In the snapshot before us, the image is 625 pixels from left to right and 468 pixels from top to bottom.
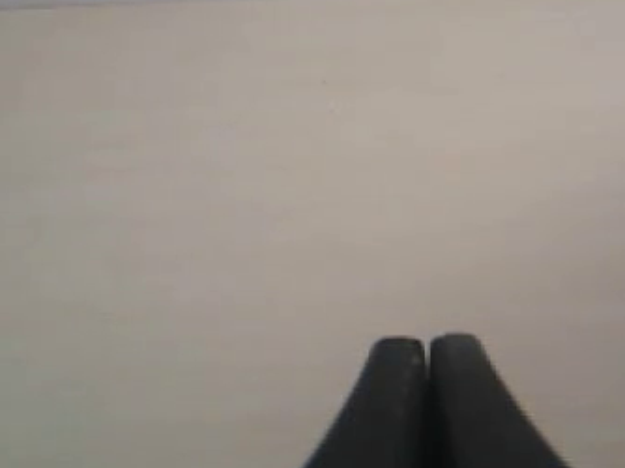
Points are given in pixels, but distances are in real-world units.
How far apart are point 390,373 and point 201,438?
26.4 centimetres

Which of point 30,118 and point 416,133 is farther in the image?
point 30,118

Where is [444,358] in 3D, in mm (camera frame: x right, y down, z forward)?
(16, 15, 109)

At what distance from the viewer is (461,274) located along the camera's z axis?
414 millimetres

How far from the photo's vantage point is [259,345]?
39.3 cm

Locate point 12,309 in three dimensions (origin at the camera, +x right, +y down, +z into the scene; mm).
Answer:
(-130, 32, 427)

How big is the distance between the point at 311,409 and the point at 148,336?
0.083 metres

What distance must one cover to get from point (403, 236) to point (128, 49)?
281mm

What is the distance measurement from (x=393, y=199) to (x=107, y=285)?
141 mm

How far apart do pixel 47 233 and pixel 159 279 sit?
74 mm

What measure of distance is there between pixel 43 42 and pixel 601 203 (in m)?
0.399

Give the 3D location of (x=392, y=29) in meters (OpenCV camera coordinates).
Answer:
(0.054, -0.141, 0.623)

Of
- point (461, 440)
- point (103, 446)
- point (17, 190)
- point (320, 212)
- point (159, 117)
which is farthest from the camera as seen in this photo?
point (159, 117)

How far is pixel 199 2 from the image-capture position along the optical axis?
0.682 metres

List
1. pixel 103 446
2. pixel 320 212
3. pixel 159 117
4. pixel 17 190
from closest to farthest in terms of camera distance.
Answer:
pixel 103 446 → pixel 320 212 → pixel 17 190 → pixel 159 117

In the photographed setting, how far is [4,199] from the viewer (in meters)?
0.495

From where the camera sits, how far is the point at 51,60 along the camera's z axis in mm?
621

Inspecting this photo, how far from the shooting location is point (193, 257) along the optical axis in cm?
44.3

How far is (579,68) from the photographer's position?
556mm

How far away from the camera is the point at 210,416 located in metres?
0.365

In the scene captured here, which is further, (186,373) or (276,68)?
(276,68)

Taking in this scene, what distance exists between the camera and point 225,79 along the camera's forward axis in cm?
58.3

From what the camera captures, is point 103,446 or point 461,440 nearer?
point 461,440
